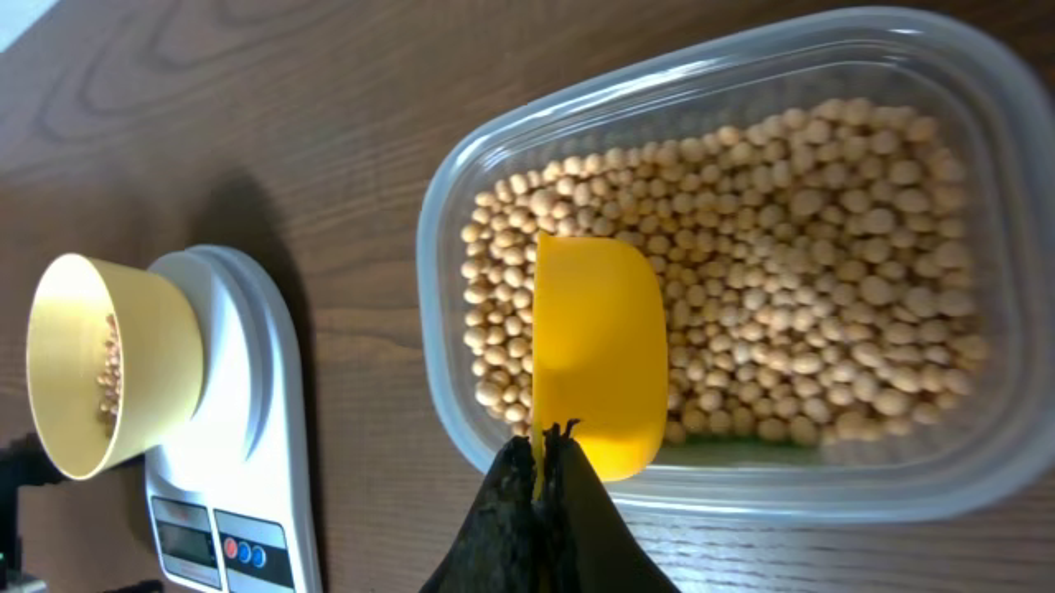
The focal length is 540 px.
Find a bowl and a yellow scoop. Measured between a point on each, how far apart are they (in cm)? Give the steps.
Bowl: pixel (75, 351), depth: about 31.8 cm
Yellow scoop: pixel (595, 307), depth: about 11.8 cm
Offset in the image plane: about 28.6 cm
Depth offset = 31.8 - 11.8 = 20.0 cm
Straight-line distance = sqrt(offset in the image plane^2 + depth offset^2) = sqrt(28.6^2 + 20.0^2) = 34.9 cm
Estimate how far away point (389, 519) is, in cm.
28.4
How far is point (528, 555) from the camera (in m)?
0.062
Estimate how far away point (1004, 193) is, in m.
0.111
